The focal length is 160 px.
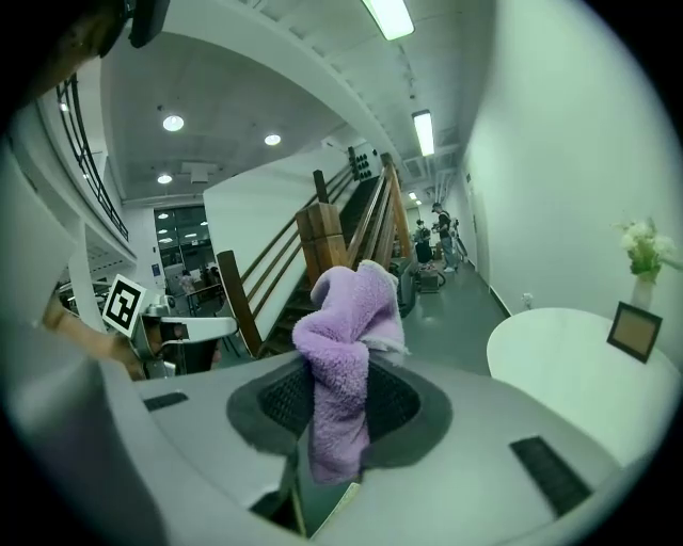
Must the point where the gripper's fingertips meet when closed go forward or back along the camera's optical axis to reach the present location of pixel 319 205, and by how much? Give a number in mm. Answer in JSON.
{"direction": "forward", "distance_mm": 562}

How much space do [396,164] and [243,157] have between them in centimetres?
453.2

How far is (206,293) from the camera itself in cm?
420.2

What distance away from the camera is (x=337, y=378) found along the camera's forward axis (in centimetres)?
7.0

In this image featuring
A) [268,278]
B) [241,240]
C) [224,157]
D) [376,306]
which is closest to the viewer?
[376,306]

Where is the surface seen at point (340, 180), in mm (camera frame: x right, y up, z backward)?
(49, 2214, -3679)

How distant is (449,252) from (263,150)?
5.914 m

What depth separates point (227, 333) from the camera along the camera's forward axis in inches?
7.05

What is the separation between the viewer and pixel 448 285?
2583mm

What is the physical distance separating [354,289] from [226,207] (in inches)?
86.09

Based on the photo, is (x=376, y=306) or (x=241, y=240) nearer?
(x=376, y=306)

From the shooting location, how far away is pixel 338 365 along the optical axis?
7.0cm

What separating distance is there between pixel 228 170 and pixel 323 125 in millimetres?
3305

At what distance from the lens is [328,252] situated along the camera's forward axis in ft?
2.314

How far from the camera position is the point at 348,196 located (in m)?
4.031

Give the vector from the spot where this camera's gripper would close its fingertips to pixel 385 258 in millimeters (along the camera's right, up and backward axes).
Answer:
(531, 182, -1648)

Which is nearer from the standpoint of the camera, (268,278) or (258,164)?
(268,278)

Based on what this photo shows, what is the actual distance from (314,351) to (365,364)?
26mm

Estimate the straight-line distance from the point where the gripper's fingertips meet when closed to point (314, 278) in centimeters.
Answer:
69.4

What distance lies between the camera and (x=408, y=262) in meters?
2.151

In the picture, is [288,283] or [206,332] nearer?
[206,332]

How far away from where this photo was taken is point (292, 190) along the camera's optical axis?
255.0 cm

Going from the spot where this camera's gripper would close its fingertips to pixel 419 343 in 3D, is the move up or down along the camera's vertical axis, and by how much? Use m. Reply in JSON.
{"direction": "down", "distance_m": 0.693}

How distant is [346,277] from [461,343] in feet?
5.761

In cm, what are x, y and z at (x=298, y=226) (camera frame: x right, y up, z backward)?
(-19.8, 21.2, -75.6)

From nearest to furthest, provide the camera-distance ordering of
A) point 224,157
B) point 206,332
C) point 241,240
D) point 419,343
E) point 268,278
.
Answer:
1. point 206,332
2. point 419,343
3. point 241,240
4. point 268,278
5. point 224,157

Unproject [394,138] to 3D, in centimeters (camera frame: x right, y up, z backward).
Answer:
(90.4, 216.1, -211.5)
